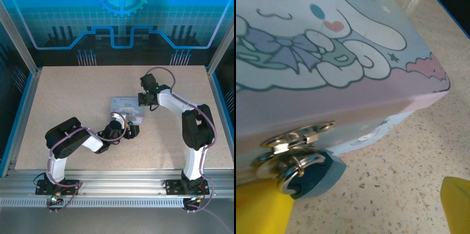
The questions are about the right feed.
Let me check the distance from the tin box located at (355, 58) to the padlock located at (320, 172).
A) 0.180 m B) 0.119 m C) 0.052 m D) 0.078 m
C
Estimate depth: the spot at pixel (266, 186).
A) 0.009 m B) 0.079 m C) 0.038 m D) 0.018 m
B
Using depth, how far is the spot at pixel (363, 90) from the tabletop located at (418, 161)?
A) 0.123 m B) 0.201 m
A
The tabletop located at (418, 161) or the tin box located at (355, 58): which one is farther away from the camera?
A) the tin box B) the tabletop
B
